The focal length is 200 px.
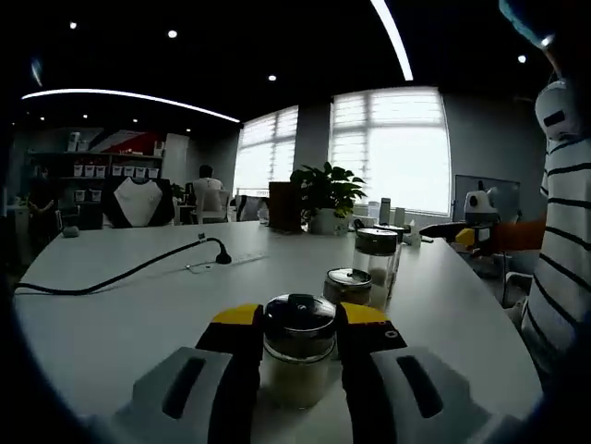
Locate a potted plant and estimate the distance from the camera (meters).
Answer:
(326, 199), 0.960 meters

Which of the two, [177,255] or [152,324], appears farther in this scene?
[177,255]

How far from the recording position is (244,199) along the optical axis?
2006 mm

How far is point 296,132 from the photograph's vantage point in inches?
121.19

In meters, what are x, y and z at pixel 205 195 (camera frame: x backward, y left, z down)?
(-2.340, 1.271, -0.319)

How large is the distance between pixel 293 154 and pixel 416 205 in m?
2.161

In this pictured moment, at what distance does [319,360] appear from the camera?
0.311ft

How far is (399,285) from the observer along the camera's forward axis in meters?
0.349

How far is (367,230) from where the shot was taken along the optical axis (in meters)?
0.243

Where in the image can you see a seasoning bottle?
[299, 356]

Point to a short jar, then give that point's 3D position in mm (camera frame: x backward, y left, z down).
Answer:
(348, 285), at (-151, -39, 54)

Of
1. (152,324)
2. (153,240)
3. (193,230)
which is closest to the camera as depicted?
(152,324)

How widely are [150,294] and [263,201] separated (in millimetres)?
2068

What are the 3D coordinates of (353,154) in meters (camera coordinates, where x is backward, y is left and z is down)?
(-2.581, -0.736, -0.931)

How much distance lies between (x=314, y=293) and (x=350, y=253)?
323 millimetres

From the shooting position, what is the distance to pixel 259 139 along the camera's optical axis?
3.729m

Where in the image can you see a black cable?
(120, 275)

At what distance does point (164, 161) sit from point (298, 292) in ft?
16.596

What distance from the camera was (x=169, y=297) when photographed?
8.84 inches

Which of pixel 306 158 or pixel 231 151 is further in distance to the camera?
pixel 231 151

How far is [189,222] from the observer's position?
2.466 meters
